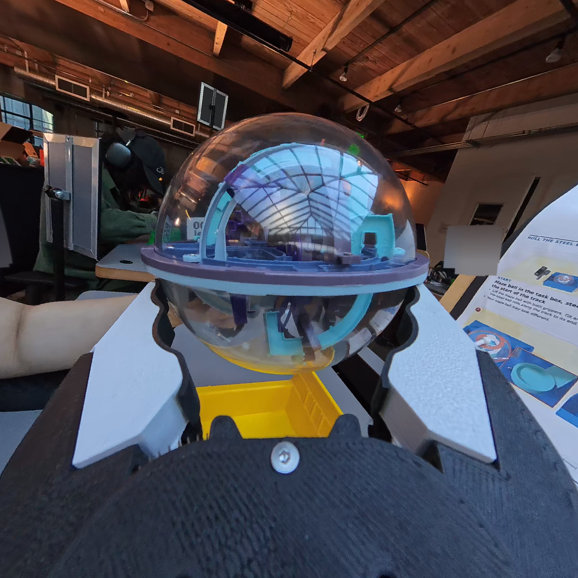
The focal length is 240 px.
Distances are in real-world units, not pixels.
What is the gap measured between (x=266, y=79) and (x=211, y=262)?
5757 millimetres

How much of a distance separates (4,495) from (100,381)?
1.03 inches

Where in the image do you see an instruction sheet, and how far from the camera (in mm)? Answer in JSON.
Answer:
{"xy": [531, 312], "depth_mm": 310}

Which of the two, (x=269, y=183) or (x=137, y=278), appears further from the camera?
(x=137, y=278)

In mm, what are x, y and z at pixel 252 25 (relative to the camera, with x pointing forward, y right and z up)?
(2988, -447, 3244)

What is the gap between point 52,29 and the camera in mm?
3439

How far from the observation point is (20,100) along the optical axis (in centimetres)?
492.8

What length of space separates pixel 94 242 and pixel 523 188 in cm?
530.1

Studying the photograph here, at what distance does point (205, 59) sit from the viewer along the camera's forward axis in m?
4.028

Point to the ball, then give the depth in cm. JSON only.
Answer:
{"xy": [281, 250], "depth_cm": 9.8}

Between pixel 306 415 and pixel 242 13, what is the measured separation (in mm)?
4345

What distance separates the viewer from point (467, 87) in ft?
12.142

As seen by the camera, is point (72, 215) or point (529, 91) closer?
point (72, 215)

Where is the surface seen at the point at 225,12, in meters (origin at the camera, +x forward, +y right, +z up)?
(2.875, -0.748, 3.275)

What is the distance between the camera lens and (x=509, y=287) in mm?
341

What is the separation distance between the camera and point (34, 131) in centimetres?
468.6

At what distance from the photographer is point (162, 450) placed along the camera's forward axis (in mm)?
64

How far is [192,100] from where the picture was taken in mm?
4229

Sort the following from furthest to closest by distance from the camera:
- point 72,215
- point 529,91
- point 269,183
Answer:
point 529,91
point 72,215
point 269,183
